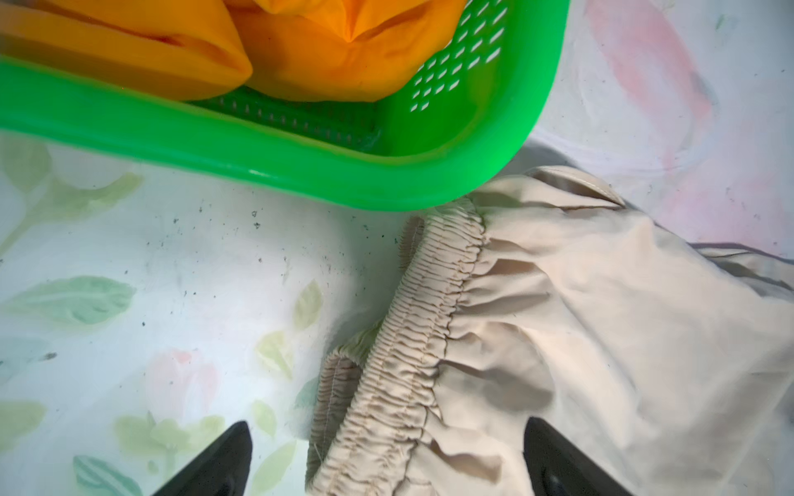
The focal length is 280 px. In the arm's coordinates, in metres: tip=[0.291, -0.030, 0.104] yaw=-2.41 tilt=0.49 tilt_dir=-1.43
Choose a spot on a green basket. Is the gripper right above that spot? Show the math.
Green basket: at (324, 162)
Spot straight below the gripper: (350, 355)
Gap right in the picture ≈ -0.019 m
Gap up in the picture ≈ 0.081 m
Picture right, in the arm's axes = (cos(yaw), sin(yaw)) = (cos(-2.41), sin(-2.41)) = (-0.744, -0.668)
Picture up, in the arm's axes = (-sin(yaw), cos(yaw)) = (0.668, -0.744)
Move = gap right × picture right + gap up × picture up = -0.019 × (-0.744, -0.668) + 0.081 × (0.668, -0.744) = (0.068, -0.048) m
Goal = tip + move = (0.291, -0.030) + (0.068, -0.048) = (0.359, -0.078) m
Distance to move = √(0.068² + (-0.048)²) = 0.083 m
Lined up (within 0.02 m)? 0.083 ≥ 0.02, so no
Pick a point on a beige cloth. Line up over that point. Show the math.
Beige cloth: at (560, 314)
Spot straight below the gripper: (350, 355)
Gap right in the picture ≈ 0.119 m
Gap up in the picture ≈ 0.021 m
Picture right, in the arm's axes = (cos(yaw), sin(yaw)) = (cos(-2.41), sin(-2.41)) = (-0.744, -0.668)
Picture up, in the arm's axes = (-sin(yaw), cos(yaw)) = (0.668, -0.744)
Move = gap right × picture right + gap up × picture up = 0.119 × (-0.744, -0.668) + 0.021 × (0.668, -0.744) = (-0.075, -0.095) m
Goal = tip + move = (0.291, -0.030) + (-0.075, -0.095) = (0.216, -0.125) m
Distance to move = √((-0.075)² + (-0.095)²) = 0.121 m
Already lined up (within 0.02 m)? 0.121 ≥ 0.02, so no
